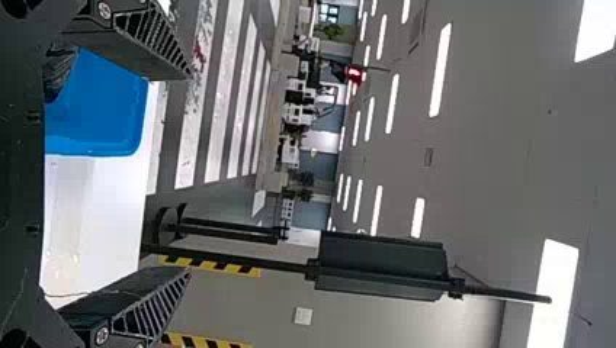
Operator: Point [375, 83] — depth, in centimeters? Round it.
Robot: approx. 815 centimeters
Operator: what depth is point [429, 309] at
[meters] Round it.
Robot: approx. 2.29 meters
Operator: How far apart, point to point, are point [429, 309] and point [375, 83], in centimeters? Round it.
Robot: approx. 680 centimeters
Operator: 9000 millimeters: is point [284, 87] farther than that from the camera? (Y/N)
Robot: N
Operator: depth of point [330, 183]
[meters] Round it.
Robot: approx. 11.28 meters
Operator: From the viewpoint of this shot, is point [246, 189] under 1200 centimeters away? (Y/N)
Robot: Y
